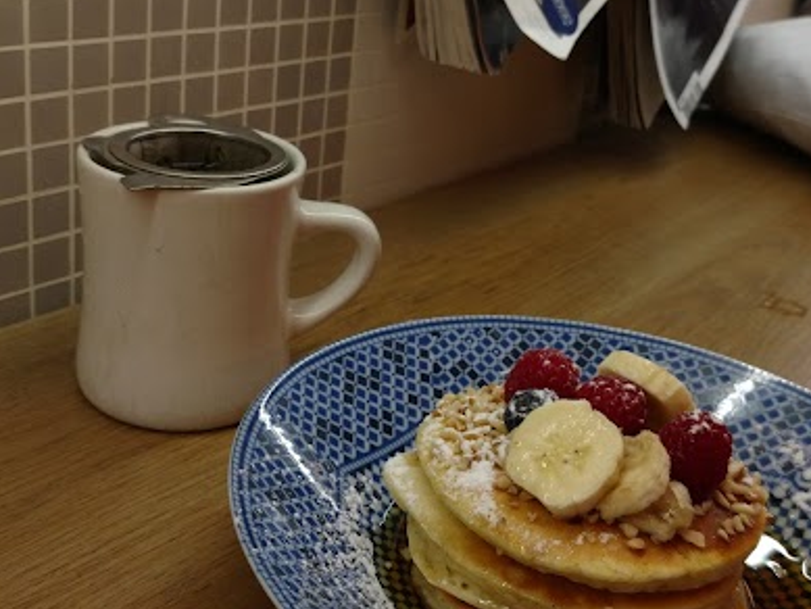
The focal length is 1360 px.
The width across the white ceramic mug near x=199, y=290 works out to 115 mm.
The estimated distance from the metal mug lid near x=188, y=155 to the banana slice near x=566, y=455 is 189 mm.
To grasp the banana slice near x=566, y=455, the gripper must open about 36 mm.
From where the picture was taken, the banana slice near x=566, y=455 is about 428 mm away.
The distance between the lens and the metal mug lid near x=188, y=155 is 518 mm.
